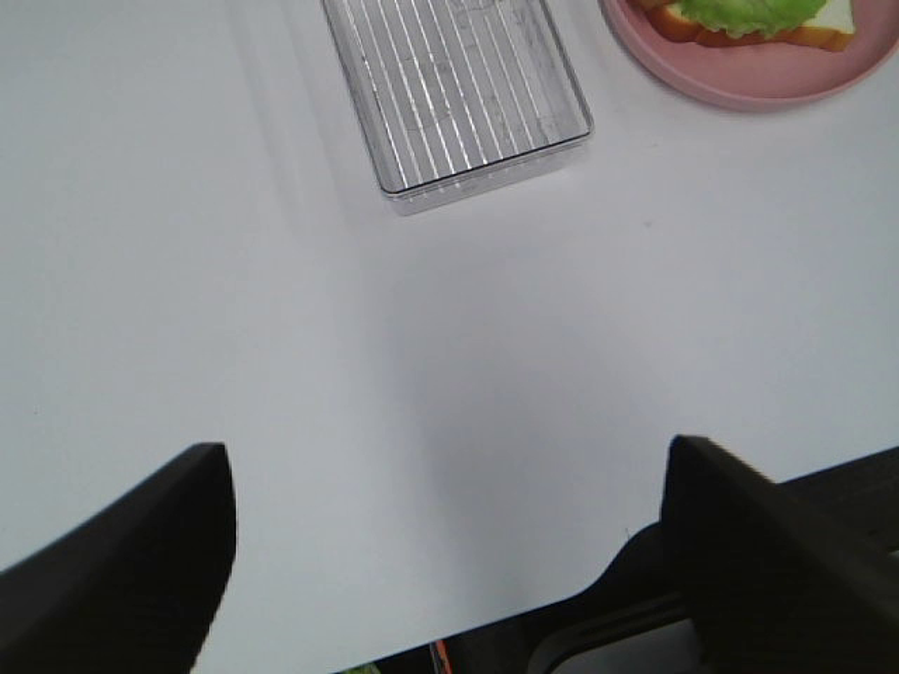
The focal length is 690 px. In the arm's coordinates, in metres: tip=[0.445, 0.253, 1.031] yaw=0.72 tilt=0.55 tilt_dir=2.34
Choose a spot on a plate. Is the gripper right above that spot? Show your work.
Plate: pixel (756, 77)
Going straight down, the gripper lands at: (450, 450)
Offset right in the picture ≈ 0.199 m
Offset up in the picture ≈ 0.243 m
Picture right, in the arm's axes = (cos(yaw), sin(yaw)) = (cos(0.72), sin(0.72)) = (0.752, 0.659)
Picture up, in the arm's axes = (-sin(yaw), cos(yaw)) = (-0.659, 0.752)
Move = offset right × picture right + offset up × picture up = 0.199 × (0.752, 0.659) + 0.243 × (-0.659, 0.752) = (-0.010, 0.314) m
New position = tip + move = (0.445, 0.253) + (-0.010, 0.314) = (0.435, 0.567) m
Distance to move = √((-0.010)² + 0.314²) = 0.314 m
Lined up (within 0.02 m)? 0.314 ≥ 0.02, so no
